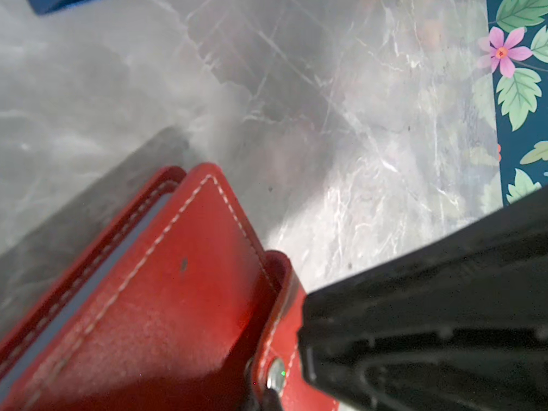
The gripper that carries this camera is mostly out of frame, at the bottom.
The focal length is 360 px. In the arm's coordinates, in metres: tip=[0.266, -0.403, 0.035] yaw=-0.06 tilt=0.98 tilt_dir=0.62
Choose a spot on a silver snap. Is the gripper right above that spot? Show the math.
Silver snap: at (275, 374)
Going straight down, the gripper lands at: (216, 384)
Gap right in the picture: about 0.001 m
Gap up in the picture: about 0.008 m
Picture right, in the arm's axes = (cos(yaw), sin(yaw)) = (cos(-0.06), sin(-0.06)) = (0.998, -0.060)
Picture up, in the arm's axes = (-sin(yaw), cos(yaw)) = (0.060, 0.998)
Move = gap right * picture right + gap up * picture up = 0.001 * (0.998, -0.060) + 0.008 * (0.060, 0.998) = (0.001, 0.008) m
New position = tip + move = (0.266, -0.403) + (0.001, 0.008) = (0.267, -0.395) m
Distance to move = sqrt(0.001^2 + 0.008^2) = 0.008 m
Lined up (within 0.02 m)? 0.008 < 0.02, so yes
